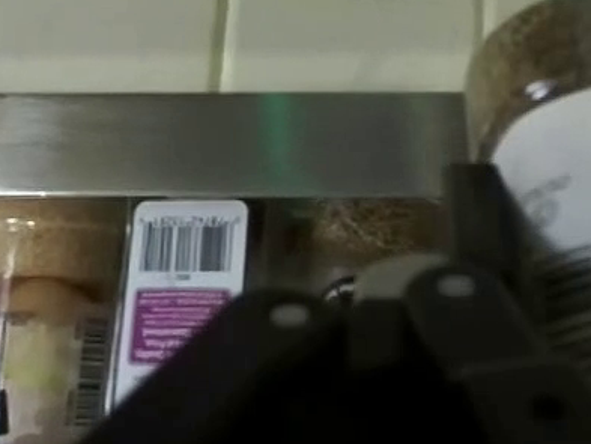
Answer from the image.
Distance of the spot at pixel column 119, row 103 relative to the bottom shelf at pixel column 11, row 146?
=> 2.6 cm
What is the true 3D distance from the spot at pixel column 224, row 369 to the spot at pixel column 60, row 306?
=> 18.5 cm
What depth would a depth sensor at the camera report for the bottom shelf at pixel column 11, row 146?
=> 25.8 cm
Can you see whether the spot at pixel column 119, row 103 or the spot at pixel column 545, row 47 is farther from the camera?
=> The spot at pixel column 119, row 103
Distance of the spot at pixel column 543, row 357 from the lens?
=> 10.9 cm
What's the as-the-crow-flies distance from the spot at pixel column 545, row 47 to the spot at pixel column 2, row 256?
=> 17.8 cm
What is the distance between the camera and the spot at pixel column 224, row 369?
=> 11.2 cm
What depth would a depth sensor at the camera report for the spot at pixel column 202, row 100?
=> 25.3 cm
